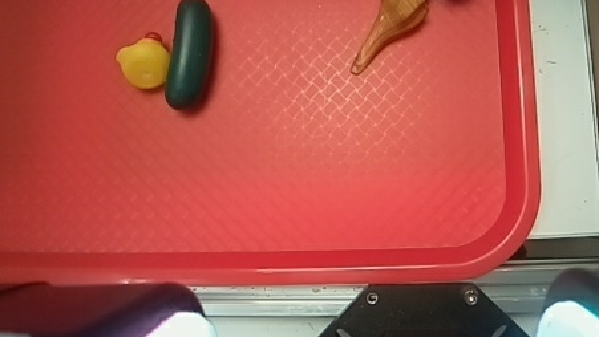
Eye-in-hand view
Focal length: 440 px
Suppose the image is rotated so its left edge becomes the top edge. Would the yellow duck be below or above the tan seashell?
Answer: above
Suppose a caption reads 'the yellow duck appears on the right side of the tan seashell'. Is the caption correct?
Answer: no
